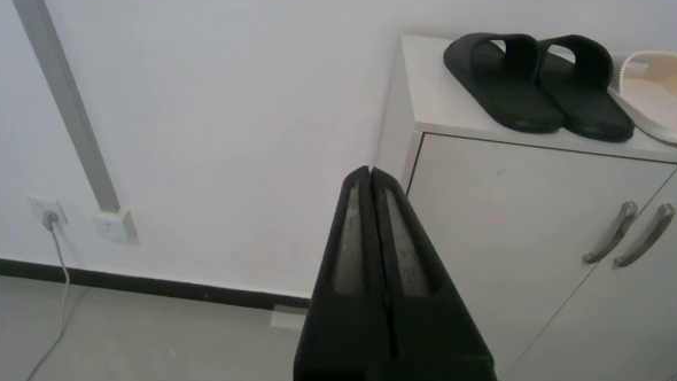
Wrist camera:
quick check: pixel (185, 258) or pixel (220, 125) closer to cam?
Options: pixel (220, 125) | pixel (185, 258)

pixel (220, 125)

What is the distance between the camera and pixel (214, 269)?
Options: 98.1 cm | 55.8 cm

98.1 cm

For pixel (205, 333) and pixel (323, 227), how much farther from the camera is the first?
Options: 6.1 cm | 4.0 cm | 14.4 cm | 9.4 cm

14.4 cm

Report the point-to-point distance between pixel (185, 258) and pixel (323, 227).
Options: 64.3 cm | 39.7 cm

39.7 cm

Looking at this photo, what's the depth of pixel (33, 243)?
Options: 44.8 cm | 9.7 cm | 96.2 cm | 20.8 cm

96.2 cm

Give the depth of pixel (565, 358) relative to the camera.
Options: 62.1 cm | 253.6 cm | 125.5 cm

62.1 cm

Please compute the straight-line distance between pixel (220, 125) and pixel (205, 333).
Options: 120.3 cm | 59.6 cm

59.6 cm

